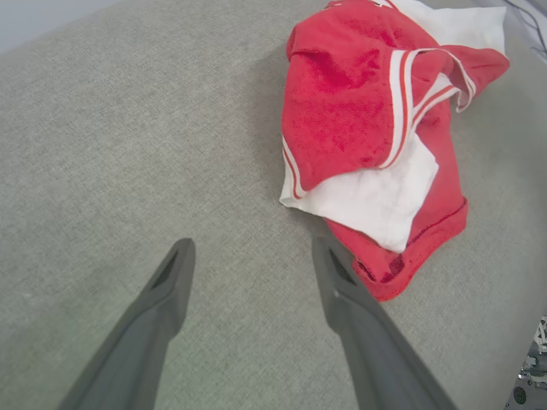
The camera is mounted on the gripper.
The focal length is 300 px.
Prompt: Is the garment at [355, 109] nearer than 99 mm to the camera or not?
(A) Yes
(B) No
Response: (B)

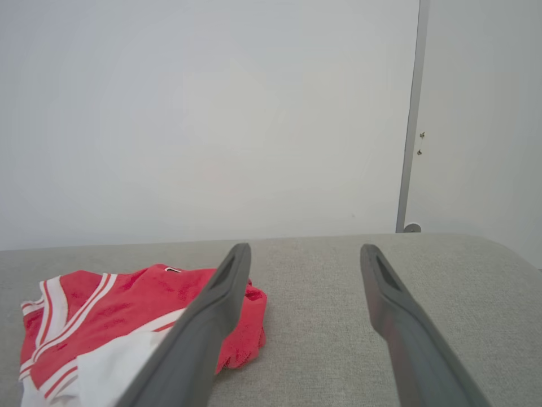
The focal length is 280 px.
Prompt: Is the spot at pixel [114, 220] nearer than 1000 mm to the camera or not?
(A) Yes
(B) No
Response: (A)

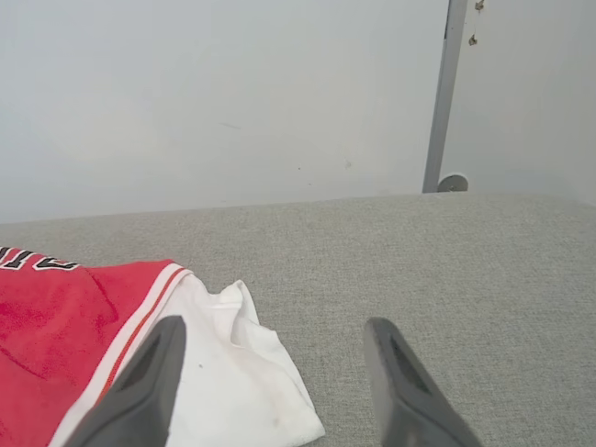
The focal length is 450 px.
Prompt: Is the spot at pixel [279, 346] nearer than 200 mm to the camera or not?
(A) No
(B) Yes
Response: (A)

